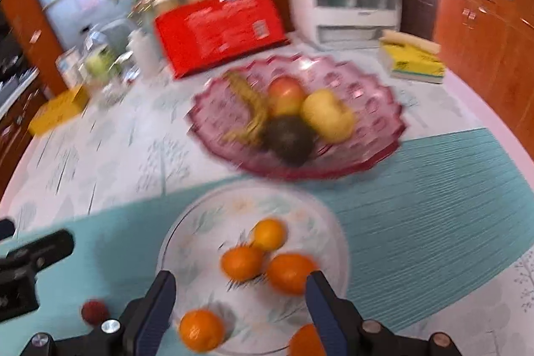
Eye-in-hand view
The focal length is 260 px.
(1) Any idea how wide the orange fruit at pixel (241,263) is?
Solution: 3.9cm.
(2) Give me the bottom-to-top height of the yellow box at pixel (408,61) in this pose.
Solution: 6.1cm.
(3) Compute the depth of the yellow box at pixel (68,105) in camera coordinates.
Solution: 51.4cm.
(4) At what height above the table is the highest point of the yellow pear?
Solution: 7.2cm.
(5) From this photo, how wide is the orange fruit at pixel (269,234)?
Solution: 3.4cm.
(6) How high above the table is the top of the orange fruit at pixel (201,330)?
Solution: 3.7cm.
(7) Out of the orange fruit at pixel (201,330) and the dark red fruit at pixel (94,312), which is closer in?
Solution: The orange fruit.
